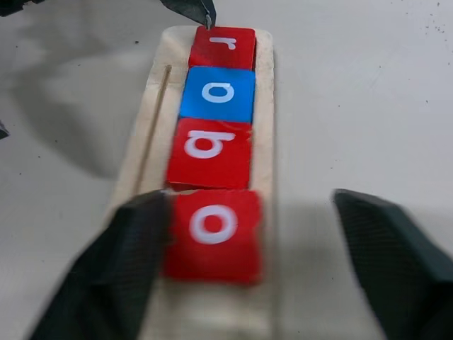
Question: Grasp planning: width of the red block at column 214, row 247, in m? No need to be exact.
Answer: About 0.03 m, judging by the image.

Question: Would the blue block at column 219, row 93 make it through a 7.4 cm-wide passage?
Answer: Yep

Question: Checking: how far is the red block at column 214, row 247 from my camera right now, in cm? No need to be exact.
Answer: About 9 cm from the camera.

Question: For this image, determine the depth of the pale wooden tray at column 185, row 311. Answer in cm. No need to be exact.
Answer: The camera is 8 cm from the pale wooden tray at column 185, row 311.

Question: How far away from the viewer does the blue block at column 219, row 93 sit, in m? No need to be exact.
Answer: Approximately 0.12 m.

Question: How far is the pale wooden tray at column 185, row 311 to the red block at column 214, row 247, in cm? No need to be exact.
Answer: Around 2 cm, point to point.

